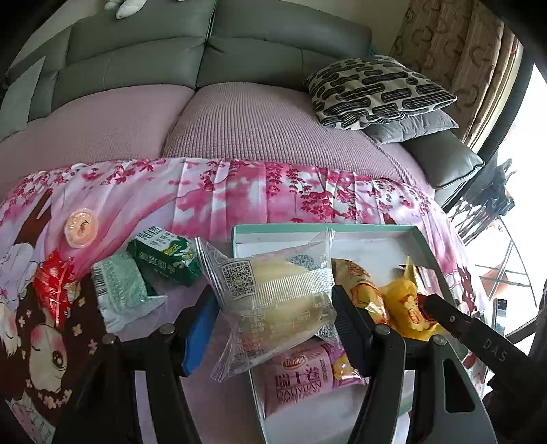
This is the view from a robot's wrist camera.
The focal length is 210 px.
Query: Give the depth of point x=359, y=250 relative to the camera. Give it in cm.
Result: Estimated at 26.2 cm.
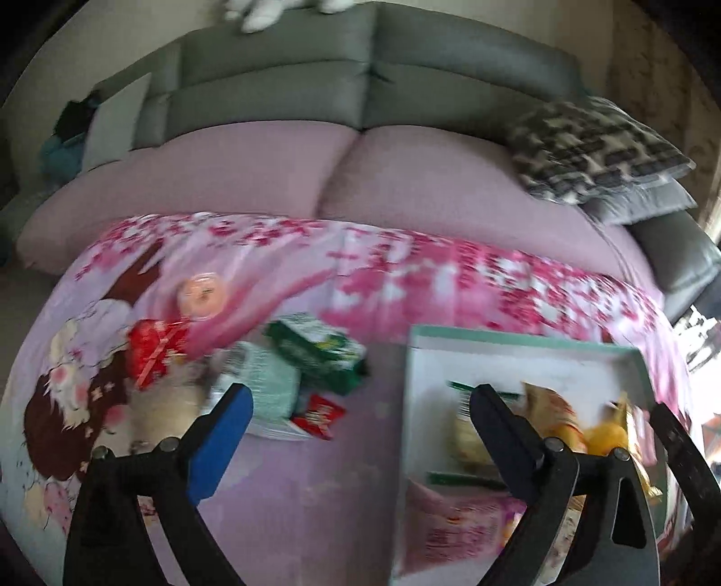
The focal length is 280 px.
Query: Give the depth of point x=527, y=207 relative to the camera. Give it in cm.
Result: Estimated at 38.2 cm.
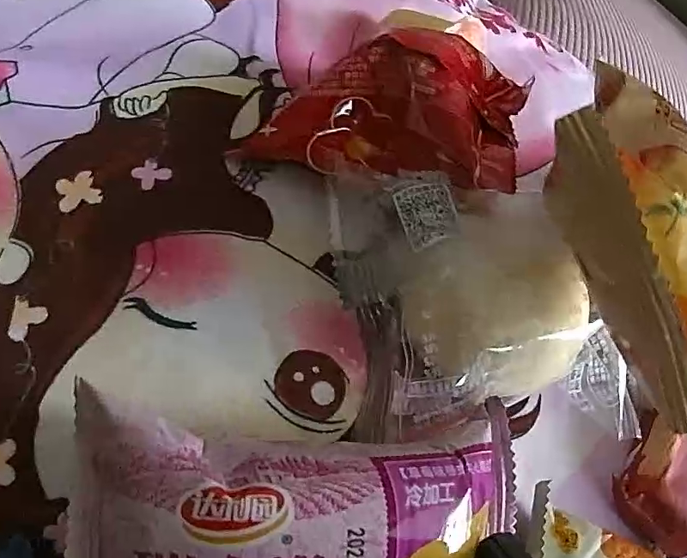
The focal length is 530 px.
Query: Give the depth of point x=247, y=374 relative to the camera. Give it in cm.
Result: Estimated at 12.9 cm.
